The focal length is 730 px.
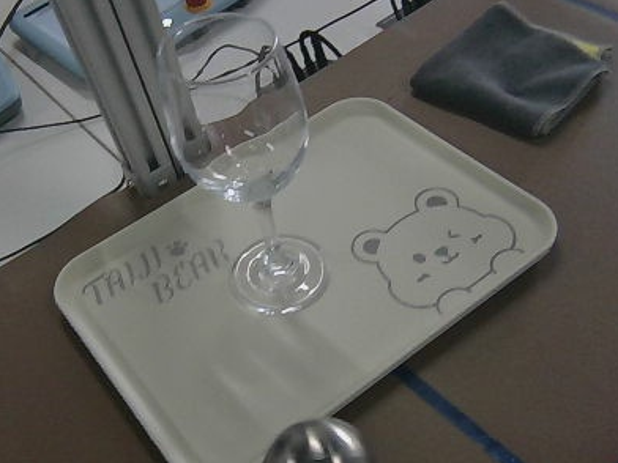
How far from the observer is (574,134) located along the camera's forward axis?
574 mm

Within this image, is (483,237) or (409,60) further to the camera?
(409,60)

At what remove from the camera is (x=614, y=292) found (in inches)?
18.73

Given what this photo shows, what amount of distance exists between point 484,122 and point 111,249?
309mm

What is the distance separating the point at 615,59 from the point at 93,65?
424 millimetres

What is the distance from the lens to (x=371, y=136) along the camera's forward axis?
0.597m

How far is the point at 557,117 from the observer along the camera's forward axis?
0.574 metres

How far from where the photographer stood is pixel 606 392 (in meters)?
0.431

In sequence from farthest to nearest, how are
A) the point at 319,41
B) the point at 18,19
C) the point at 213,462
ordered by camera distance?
the point at 18,19 → the point at 319,41 → the point at 213,462

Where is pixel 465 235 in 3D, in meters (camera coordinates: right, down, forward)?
(0.109, 0.003, 0.518)

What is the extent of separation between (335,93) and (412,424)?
1.047 ft

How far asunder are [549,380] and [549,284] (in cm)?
7.2

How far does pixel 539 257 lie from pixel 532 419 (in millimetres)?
116

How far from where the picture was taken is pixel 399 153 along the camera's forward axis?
0.581 metres

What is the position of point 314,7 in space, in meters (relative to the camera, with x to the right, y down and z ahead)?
(0.006, -0.284, 0.938)

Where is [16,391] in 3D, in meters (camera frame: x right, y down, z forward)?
(-0.195, 0.107, 0.478)

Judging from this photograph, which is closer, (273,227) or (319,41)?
(273,227)

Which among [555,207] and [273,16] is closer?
[555,207]

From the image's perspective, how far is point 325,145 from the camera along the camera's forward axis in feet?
1.960

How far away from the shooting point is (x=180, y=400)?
45.8 cm

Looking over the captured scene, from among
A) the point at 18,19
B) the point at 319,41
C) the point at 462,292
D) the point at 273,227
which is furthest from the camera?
the point at 18,19

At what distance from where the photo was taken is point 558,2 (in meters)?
0.693

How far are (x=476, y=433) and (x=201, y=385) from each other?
0.561ft
